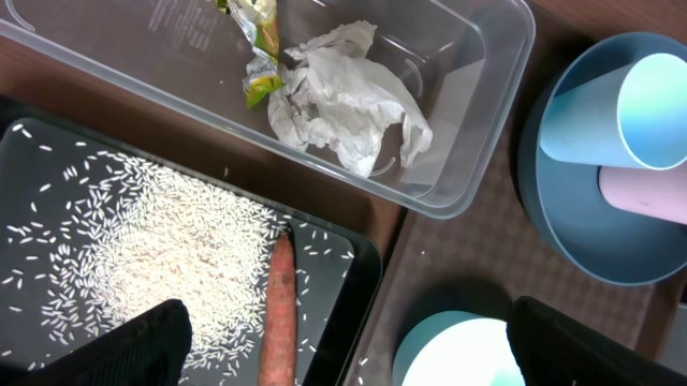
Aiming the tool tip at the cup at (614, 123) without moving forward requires 17.9 centimetres right and 1.3 centimetres up.
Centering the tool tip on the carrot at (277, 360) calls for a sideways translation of 4.8 centimetres left.
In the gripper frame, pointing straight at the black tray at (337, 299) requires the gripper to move down.
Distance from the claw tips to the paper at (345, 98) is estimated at 15.1 centimetres.
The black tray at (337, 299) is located 18.8 centimetres from the end effector's fingertips.
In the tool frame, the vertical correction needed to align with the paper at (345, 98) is 3.1 centimetres up.
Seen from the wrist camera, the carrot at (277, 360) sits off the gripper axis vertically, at 14.1 centimetres down.
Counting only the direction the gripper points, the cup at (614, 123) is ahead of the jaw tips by 15.7 centimetres.
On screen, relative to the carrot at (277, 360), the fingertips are higher.
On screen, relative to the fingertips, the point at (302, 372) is lower.
